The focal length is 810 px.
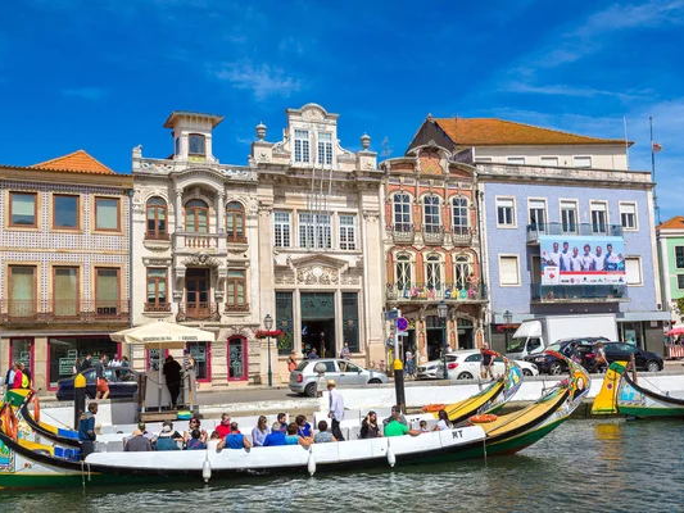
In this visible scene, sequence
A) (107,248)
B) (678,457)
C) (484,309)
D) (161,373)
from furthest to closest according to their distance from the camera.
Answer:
(484,309) → (107,248) → (161,373) → (678,457)

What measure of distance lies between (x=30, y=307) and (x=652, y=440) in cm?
2612

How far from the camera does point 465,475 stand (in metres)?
19.3

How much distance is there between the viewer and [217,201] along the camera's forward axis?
129ft

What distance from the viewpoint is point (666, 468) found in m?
18.8

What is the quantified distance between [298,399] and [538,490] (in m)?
11.8

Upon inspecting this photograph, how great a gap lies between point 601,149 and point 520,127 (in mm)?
5465

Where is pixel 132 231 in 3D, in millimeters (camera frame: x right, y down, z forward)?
(-9856, -1179, 37977)

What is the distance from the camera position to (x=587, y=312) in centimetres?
4689

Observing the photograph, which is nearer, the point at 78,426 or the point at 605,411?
the point at 78,426

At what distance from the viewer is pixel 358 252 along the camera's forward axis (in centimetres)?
4244

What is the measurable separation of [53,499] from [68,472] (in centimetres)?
90

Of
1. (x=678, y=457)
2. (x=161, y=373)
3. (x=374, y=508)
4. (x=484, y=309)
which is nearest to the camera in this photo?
(x=374, y=508)

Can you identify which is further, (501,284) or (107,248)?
(501,284)

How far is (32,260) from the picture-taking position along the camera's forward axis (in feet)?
119

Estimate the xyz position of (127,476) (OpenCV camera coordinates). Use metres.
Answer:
(-4.95, 5.08, 18.60)

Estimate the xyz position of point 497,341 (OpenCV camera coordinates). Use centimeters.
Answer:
(858, 471, 4464)

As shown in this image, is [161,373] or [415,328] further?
[415,328]

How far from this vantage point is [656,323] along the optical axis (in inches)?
1891

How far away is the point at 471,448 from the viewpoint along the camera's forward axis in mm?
20566

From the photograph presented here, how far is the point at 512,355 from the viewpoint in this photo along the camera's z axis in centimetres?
3886

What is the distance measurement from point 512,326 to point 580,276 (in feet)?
18.0

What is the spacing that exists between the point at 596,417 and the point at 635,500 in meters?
12.9
